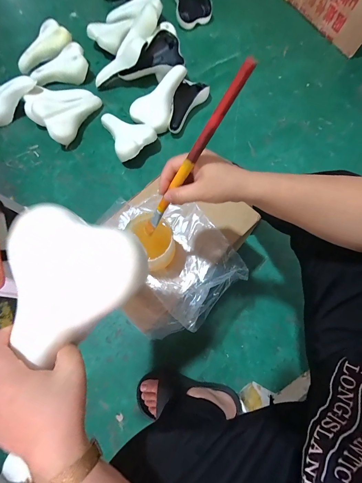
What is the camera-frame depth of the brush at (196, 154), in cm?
32.0
